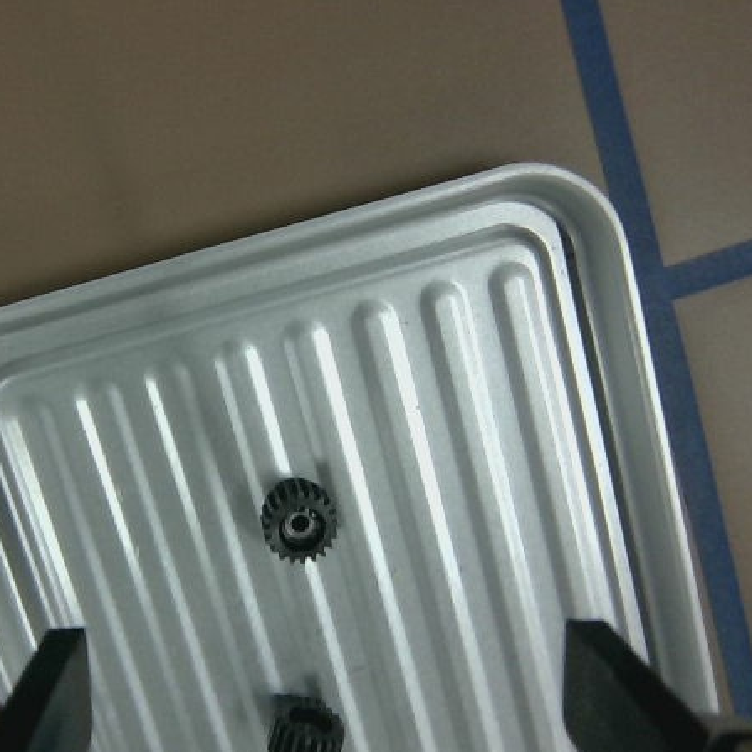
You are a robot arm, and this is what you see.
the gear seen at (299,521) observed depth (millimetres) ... 219
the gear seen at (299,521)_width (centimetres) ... 2
